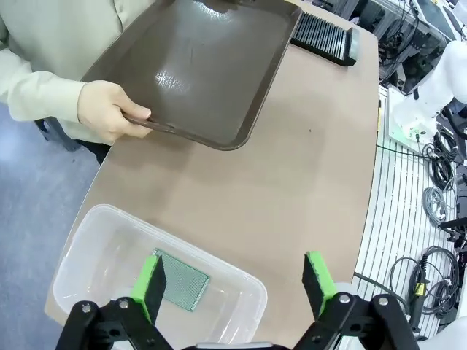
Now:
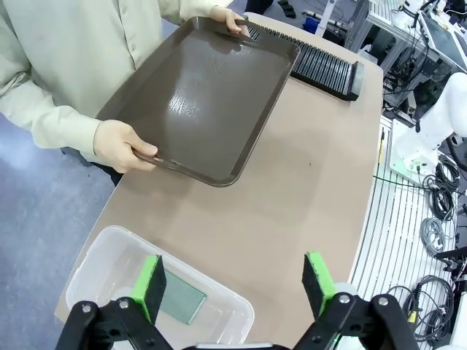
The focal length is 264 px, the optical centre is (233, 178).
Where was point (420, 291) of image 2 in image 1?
[426, 262]
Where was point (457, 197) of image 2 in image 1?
[456, 167]
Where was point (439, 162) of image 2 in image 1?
[437, 131]
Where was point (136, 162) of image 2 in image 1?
[127, 126]
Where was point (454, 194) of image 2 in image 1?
[452, 163]
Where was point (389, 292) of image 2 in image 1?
[395, 265]
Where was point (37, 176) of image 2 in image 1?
[21, 166]
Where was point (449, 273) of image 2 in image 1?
[452, 244]
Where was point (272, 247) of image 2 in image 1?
[277, 219]
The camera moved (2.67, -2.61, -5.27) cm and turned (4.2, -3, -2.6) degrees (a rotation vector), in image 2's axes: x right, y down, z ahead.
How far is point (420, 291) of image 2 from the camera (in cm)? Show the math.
In image 1: (426, 262)
Lens distortion: too large to triangulate
Depth: about 66.4 cm
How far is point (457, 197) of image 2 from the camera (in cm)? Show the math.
In image 1: (456, 167)
Lens distortion: too large to triangulate
Depth: about 83.8 cm
